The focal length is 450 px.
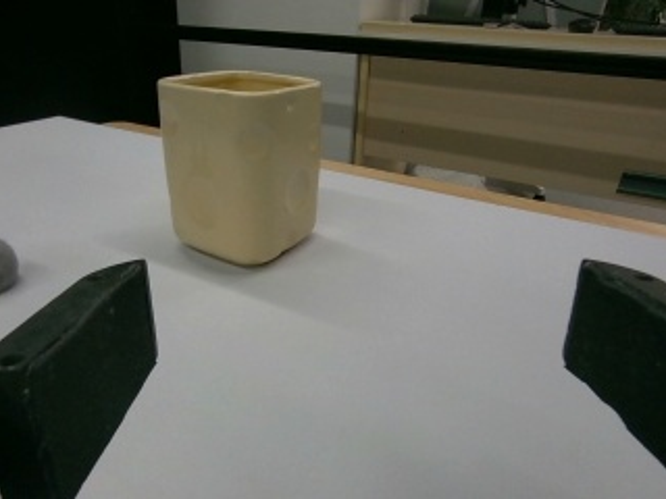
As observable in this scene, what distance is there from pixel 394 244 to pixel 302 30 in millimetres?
1311

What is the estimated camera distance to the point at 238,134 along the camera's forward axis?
24.2 cm

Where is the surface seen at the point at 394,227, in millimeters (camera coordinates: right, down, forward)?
(48, -17, 359)

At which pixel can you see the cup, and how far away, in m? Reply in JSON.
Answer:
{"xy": [238, 165], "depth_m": 0.251}

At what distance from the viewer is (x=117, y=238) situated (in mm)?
317

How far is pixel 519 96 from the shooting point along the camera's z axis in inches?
51.10

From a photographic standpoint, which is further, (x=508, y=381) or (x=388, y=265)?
(x=388, y=265)

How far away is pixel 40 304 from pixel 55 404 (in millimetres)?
218

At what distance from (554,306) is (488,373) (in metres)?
0.08

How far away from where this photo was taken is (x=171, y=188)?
28.5 centimetres

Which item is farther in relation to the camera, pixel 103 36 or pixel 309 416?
pixel 103 36

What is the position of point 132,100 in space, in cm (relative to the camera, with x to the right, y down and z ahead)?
(-70.4, -52.2, 155.8)

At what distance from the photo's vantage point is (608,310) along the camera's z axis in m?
0.08

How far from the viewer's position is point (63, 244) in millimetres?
305

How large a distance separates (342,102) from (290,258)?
1316 mm

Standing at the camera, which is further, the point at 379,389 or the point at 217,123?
the point at 217,123

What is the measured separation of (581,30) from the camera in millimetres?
1239

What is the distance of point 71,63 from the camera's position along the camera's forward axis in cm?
139.6
